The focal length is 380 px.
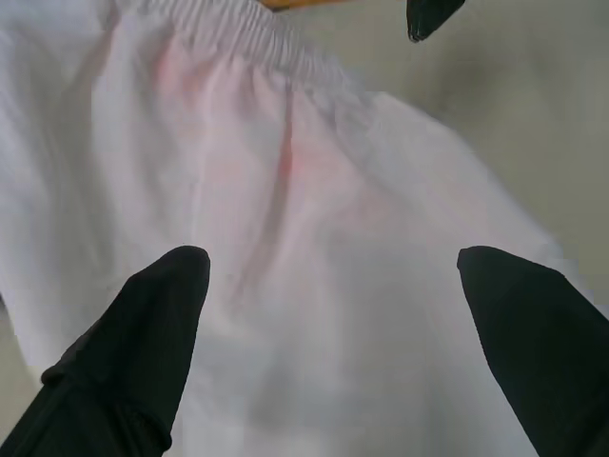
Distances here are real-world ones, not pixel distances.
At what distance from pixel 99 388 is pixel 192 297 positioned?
30mm

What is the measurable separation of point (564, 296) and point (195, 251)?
0.08 meters

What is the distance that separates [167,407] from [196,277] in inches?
1.16

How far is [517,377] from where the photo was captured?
77 mm

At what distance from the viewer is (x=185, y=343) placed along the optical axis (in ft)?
0.26

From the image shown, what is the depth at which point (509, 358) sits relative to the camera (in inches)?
3.12

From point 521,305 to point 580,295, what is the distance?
0.034 feet

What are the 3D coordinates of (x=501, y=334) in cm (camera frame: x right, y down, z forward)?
(4.4, 2.3, 8.2)

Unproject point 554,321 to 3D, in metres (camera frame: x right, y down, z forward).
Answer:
(0.047, 0.017, 0.069)

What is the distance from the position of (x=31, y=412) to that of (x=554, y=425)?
0.281ft

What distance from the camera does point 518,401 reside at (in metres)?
0.08

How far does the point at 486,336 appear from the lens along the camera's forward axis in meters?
0.09

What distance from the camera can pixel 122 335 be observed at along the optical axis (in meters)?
0.06

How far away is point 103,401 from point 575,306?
0.270 feet

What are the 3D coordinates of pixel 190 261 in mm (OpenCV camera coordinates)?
(-27, 7, 90)

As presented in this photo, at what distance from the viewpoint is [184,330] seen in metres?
0.08

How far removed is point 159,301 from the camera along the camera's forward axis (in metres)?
0.07

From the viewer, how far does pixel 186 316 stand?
0.269 ft
